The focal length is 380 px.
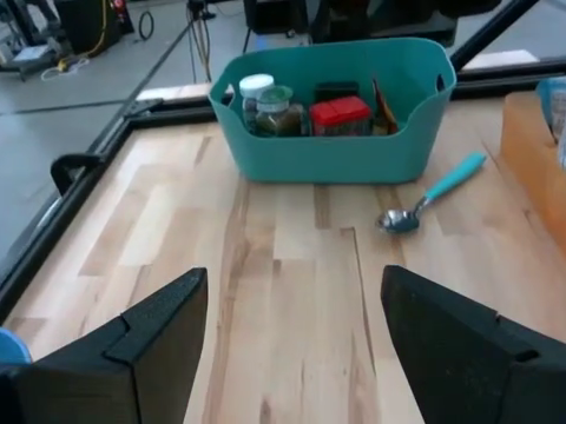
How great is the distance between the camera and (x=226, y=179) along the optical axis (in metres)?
0.518

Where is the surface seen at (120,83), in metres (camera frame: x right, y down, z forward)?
(-1.560, -1.241, 3.583)

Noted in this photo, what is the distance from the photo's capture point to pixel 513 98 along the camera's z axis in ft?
1.542

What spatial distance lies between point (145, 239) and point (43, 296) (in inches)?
4.79

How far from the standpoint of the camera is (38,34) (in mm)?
4338

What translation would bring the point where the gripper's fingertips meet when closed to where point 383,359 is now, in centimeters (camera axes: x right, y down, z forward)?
(7.5, 9.6, 19.2)

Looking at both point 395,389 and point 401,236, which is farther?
point 401,236

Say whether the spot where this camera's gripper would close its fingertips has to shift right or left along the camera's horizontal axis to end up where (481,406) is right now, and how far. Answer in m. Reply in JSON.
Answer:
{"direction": "right", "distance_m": 0.031}

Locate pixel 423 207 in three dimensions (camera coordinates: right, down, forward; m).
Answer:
(0.156, -0.004, 0.433)

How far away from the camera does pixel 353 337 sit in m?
0.319

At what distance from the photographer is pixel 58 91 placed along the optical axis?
362.3cm

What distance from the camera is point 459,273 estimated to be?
0.359 meters

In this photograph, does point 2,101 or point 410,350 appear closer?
point 410,350

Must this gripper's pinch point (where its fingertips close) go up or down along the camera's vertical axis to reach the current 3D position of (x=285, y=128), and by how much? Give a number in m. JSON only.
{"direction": "up", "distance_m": 0.119}

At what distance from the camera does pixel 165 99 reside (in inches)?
28.49

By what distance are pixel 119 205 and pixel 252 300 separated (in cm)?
25.4

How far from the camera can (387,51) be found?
0.517 m

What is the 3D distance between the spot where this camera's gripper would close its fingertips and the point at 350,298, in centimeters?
25.3

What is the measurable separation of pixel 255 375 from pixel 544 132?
1.271ft

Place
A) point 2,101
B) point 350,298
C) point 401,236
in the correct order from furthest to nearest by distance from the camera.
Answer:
point 2,101, point 401,236, point 350,298

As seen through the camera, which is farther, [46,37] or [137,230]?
[46,37]

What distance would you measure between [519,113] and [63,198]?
22.68 inches

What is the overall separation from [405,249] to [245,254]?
162 mm

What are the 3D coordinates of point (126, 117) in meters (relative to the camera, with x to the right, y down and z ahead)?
(-0.282, -0.171, 0.674)

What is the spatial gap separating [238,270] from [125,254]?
0.139m

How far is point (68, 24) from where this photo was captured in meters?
4.059

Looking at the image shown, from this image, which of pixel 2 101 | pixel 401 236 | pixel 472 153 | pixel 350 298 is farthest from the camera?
pixel 2 101
